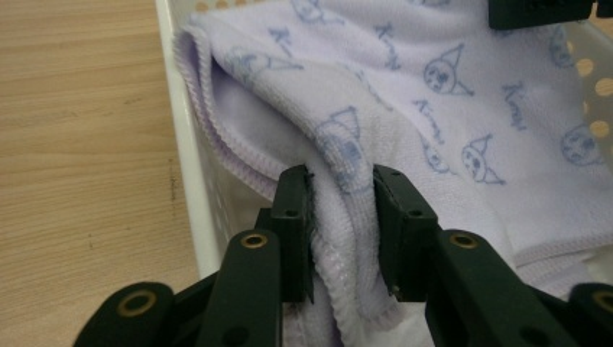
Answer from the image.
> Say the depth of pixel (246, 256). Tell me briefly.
From where the picture was taken, pixel (246, 256) is about 6.5 cm away.
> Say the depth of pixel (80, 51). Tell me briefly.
From where the picture was taken, pixel (80, 51) is about 23.3 cm away.
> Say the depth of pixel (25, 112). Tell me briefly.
From where the picture was taken, pixel (25, 112) is about 20.1 cm away.
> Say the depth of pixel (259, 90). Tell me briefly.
From where the picture was taken, pixel (259, 90) is about 9.6 cm away.
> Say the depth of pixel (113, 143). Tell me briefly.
From where the picture was taken, pixel (113, 143) is about 19.5 cm away.
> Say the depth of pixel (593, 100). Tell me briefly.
From where the picture was taken, pixel (593, 100) is about 16.5 cm away.
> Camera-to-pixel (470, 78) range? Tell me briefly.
Measured from the camera, pixel (470, 78) is 17.7 cm away.
